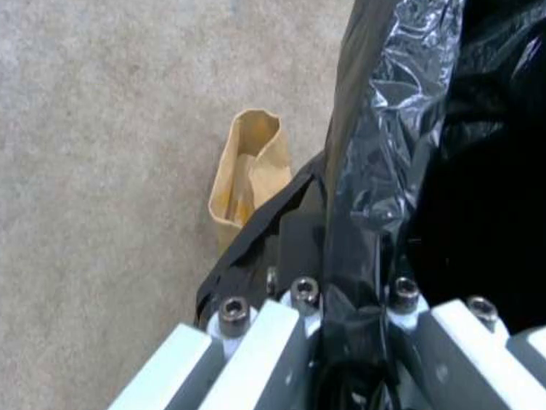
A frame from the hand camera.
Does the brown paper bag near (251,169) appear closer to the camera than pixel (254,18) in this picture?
Yes.

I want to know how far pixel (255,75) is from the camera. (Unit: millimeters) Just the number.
635

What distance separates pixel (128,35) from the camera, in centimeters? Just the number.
59.5

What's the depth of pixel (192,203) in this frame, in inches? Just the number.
20.2

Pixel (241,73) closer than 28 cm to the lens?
No.

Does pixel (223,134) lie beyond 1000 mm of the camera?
No.

